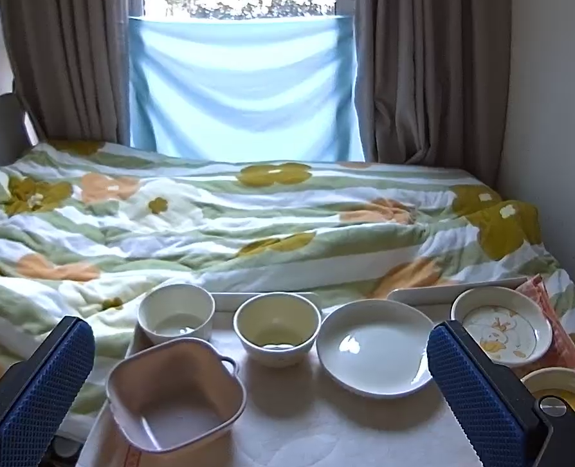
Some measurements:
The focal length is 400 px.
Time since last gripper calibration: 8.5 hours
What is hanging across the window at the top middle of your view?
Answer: It is a light blue cloth covering most of the window.
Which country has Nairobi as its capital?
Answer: Kenya
Order the pink square bowl @ (176, 402) and the point at (416, 336) by distance to the camera: which is closest?
Answer: The pink square bowl @ (176, 402) is nearer the lens.
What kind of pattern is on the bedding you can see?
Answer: Large flowers and leafy stripes
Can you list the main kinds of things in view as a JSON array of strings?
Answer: ["bowls", "plate", "bed cover", "curtains", "window", "table"]
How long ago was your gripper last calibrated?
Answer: 8.5 hours ago
